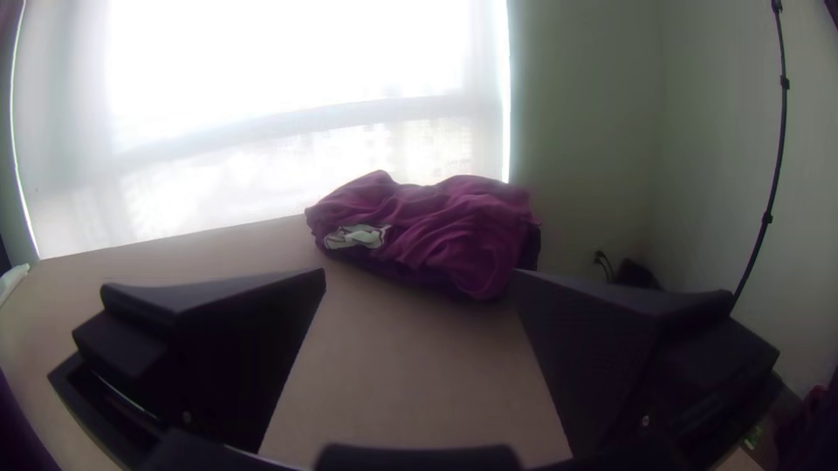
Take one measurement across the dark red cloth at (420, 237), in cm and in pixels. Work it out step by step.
Physical size ≈ 11.3 cm
Endpoints: (409, 282), (434, 185)
Apparent size = √((434 - 409)² + (282 - 185)²) = 100 px
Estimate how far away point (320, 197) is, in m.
0.750
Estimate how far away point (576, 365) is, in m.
0.062
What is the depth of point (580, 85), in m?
0.846
